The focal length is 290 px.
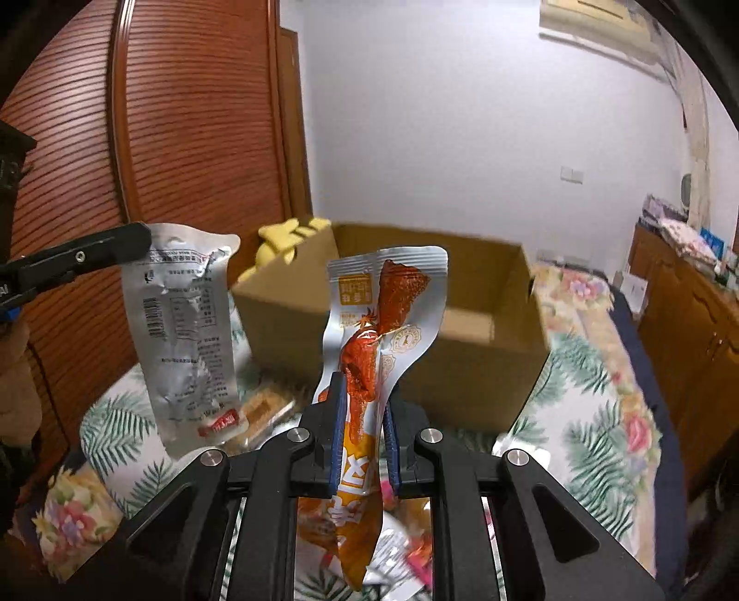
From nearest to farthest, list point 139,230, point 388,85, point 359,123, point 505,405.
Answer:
1. point 139,230
2. point 505,405
3. point 388,85
4. point 359,123

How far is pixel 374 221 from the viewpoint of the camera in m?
2.151

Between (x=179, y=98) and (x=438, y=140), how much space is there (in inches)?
62.05

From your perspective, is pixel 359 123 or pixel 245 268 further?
pixel 359 123

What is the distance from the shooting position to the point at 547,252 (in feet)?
5.532

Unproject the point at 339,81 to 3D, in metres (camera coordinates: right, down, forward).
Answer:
(-0.156, -1.648, 1.606)

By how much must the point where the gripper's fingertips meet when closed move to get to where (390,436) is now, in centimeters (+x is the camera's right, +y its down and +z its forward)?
(0.8, 0.4, -4.7)

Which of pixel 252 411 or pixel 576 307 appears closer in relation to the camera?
pixel 252 411

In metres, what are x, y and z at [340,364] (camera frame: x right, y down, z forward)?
(-0.009, 0.026, 0.128)

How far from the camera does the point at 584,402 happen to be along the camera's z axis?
25.1cm

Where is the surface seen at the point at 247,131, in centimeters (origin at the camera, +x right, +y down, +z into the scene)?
(-43.4, -67.2, 88.1)

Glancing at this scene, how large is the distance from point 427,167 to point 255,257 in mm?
1347

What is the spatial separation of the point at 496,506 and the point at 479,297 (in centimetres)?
38.3

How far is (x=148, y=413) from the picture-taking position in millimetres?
271

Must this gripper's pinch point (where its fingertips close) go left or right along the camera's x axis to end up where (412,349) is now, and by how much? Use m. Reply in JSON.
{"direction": "right", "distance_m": 0.020}

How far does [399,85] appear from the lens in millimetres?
1488

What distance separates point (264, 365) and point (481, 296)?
32.0 cm

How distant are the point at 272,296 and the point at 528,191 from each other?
1.866 metres

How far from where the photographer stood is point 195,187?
2.475 feet

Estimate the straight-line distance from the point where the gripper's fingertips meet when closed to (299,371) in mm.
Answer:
174

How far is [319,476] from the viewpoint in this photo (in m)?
0.066

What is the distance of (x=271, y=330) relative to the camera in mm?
268

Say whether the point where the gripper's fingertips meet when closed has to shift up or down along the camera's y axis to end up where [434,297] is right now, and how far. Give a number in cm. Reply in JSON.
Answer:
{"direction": "up", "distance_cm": 4.0}

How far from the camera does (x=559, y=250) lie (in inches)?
64.54

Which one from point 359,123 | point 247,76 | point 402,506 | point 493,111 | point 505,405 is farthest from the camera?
point 359,123

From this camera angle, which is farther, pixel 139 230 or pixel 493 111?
pixel 493 111

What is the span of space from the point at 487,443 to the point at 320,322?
0.196 metres
